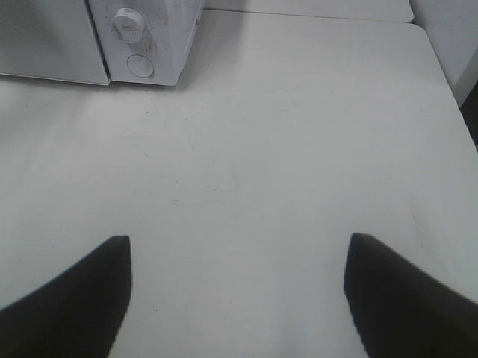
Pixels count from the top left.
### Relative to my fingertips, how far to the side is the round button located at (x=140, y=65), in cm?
12.4 cm left

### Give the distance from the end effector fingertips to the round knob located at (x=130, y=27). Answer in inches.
15.5 in

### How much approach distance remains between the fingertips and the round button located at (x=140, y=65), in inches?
16.4 in

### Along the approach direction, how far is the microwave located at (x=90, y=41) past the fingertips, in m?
0.407 m

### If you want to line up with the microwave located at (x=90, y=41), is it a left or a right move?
left

